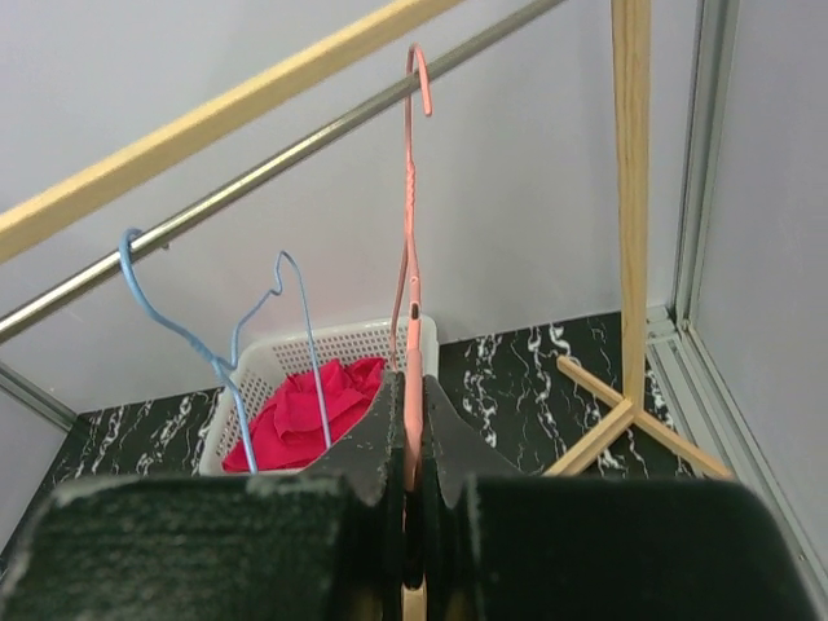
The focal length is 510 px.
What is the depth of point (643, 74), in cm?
37.1
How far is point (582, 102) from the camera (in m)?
0.599
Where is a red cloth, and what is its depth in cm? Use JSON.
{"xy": [286, 432], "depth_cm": 71.5}
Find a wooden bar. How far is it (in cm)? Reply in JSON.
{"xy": [30, 223], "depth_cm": 20.3}
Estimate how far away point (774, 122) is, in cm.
48.1
